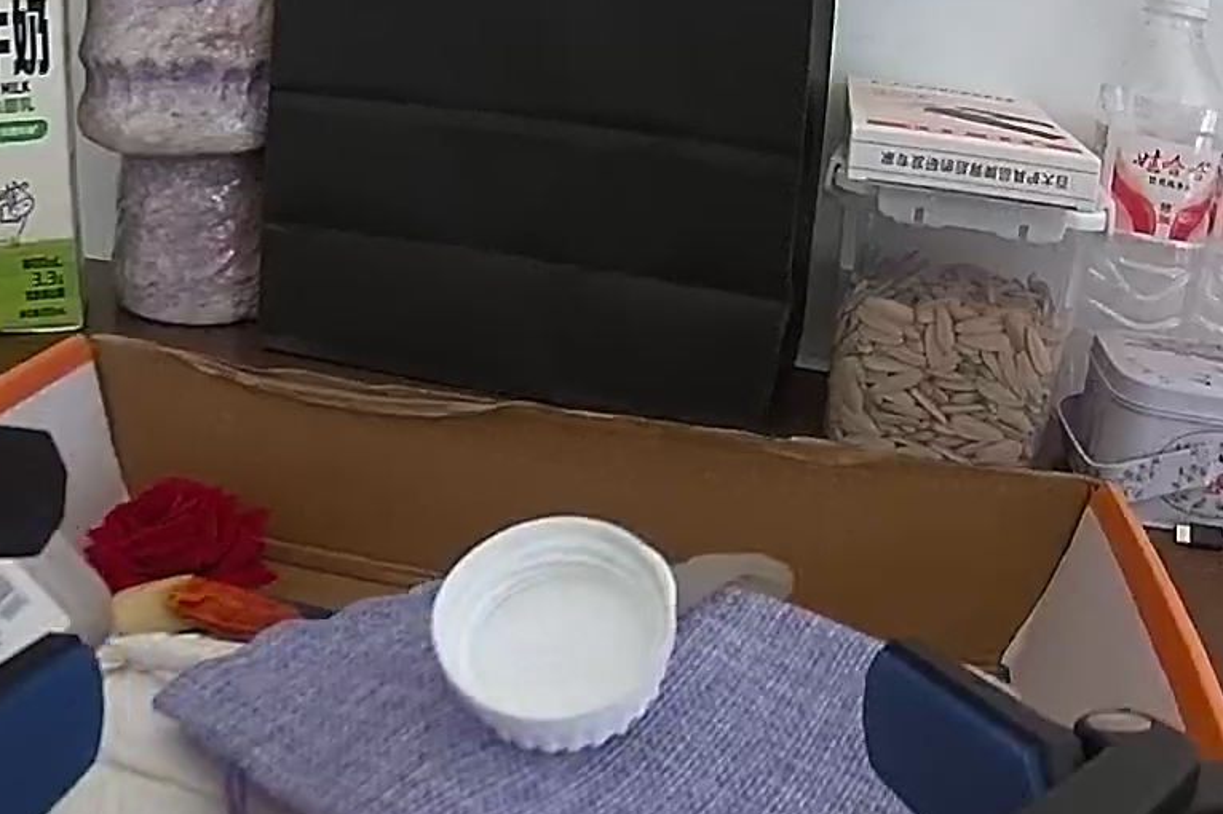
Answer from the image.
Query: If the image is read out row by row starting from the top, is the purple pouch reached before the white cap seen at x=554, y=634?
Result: No.
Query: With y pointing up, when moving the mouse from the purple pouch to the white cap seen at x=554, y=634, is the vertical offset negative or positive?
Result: Positive.
